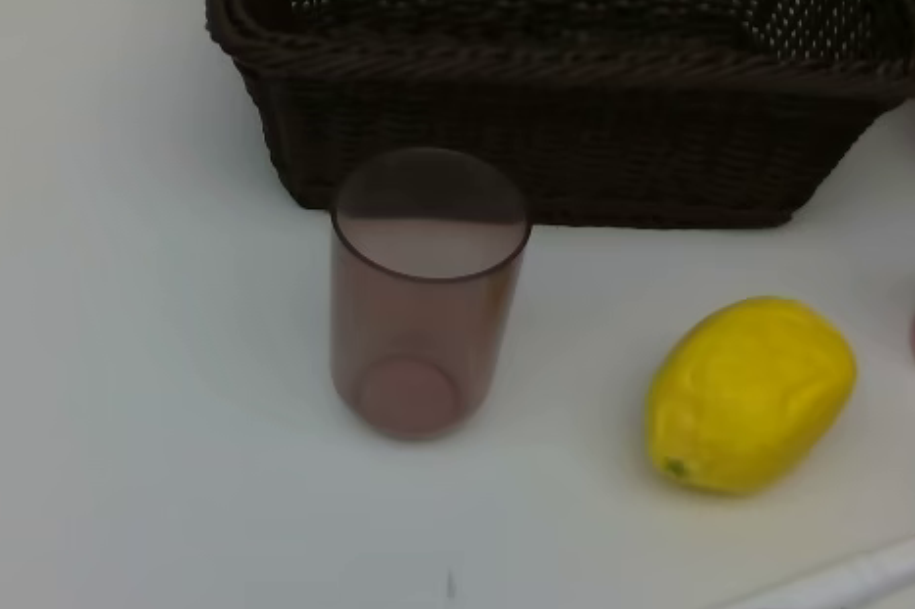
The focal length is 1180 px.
How wide is the brownish cup, so I know how far to open the claw? Reply in plain English.
Edge to edge, the brownish cup spans 62 millimeters.

Measure the brownish cup for me, longest side. Reply in plain English.
Along its longest axis, the brownish cup measures 109 millimeters.

Report the depth value at the deep dark basket. Reply in plain English.
By my estimate, the deep dark basket is 469 millimeters from the camera.

please estimate depth for the brownish cup
Reply in plain English.
Looking through the camera, the brownish cup is about 382 millimeters away.

